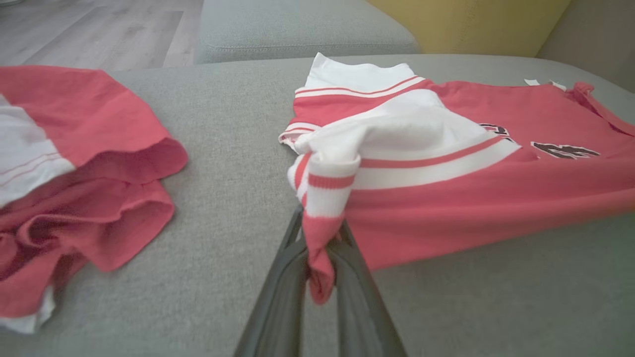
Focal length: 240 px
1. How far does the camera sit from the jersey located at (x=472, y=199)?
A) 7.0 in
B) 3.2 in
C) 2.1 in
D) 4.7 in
D
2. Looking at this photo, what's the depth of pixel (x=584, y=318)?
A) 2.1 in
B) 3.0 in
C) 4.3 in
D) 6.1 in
D
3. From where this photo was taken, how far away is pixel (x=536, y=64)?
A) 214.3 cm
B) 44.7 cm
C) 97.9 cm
B
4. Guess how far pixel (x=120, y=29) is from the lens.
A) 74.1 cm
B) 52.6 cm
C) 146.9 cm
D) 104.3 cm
C
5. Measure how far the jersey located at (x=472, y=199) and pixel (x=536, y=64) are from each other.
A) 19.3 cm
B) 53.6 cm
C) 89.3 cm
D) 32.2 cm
B
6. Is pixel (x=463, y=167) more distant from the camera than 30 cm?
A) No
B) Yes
A
